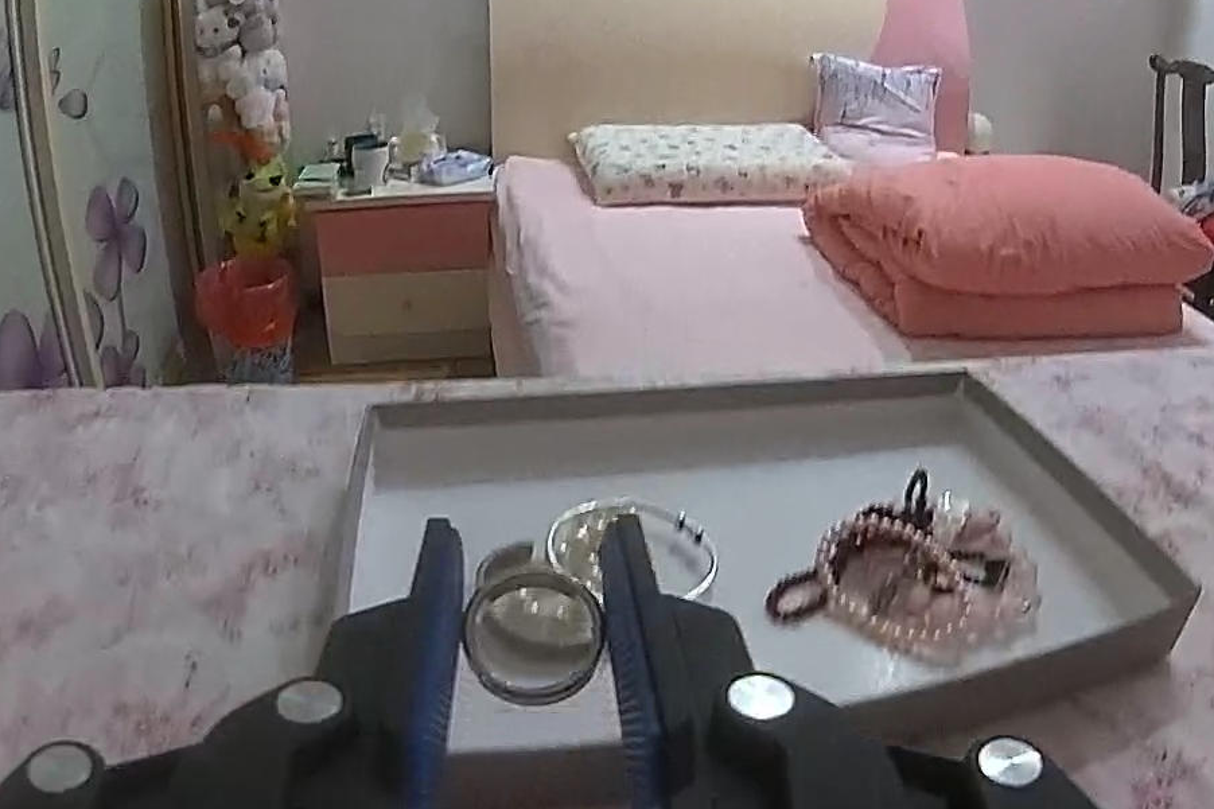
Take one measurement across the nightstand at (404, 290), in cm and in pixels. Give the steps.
True span ≈ 46.7 cm
Edges: (398, 181), (408, 360)
Apparent span = sqrt((408 - 398)^2 + (360 - 181)^2) = 179 px
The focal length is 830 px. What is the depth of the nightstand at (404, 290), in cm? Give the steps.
Depth = focal length * true span / apparent span = 830 * 46.7 / 179 = 216.5 cm
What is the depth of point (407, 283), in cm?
206.3
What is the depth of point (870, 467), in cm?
39.3
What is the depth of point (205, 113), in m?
2.04
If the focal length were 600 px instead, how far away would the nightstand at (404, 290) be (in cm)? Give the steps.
Depth = focal length * true span / apparent span = 600 * 46.7 / 179 = 156.5 cm
